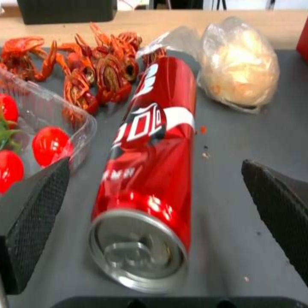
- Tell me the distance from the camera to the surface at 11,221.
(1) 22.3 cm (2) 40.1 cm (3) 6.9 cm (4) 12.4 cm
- 3
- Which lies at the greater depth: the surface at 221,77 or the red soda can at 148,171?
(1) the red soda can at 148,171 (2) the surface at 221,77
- 2
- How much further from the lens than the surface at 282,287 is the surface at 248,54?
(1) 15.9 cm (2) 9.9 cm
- 2
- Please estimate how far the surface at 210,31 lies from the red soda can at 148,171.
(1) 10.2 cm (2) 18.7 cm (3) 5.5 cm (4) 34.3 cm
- 2
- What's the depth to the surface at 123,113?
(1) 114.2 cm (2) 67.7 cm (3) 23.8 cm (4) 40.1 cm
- 3
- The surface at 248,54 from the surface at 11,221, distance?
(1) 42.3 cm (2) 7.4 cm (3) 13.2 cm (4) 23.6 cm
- 4
